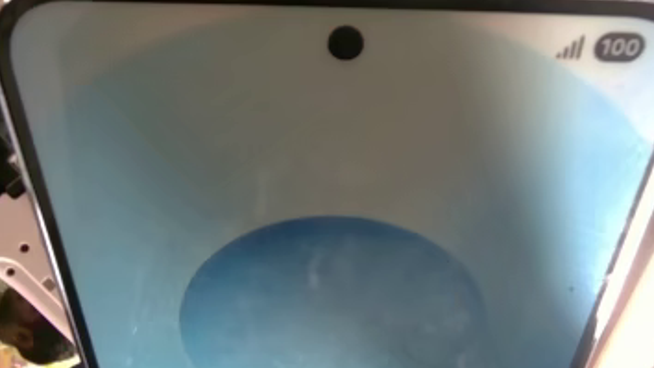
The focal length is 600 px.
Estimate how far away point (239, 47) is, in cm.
6.6
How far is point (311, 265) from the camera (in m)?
0.080
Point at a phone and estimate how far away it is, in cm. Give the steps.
Pixel: (348, 152)
Edge pixels: (45, 237), (638, 237)
Span in pixels = 638 - 45 = 593 px
Real span: about 7.7 cm
Distance = focal length * real span / span in pixels = 600 * 7.7 / 593 = 7.8 cm
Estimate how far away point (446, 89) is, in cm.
6.8
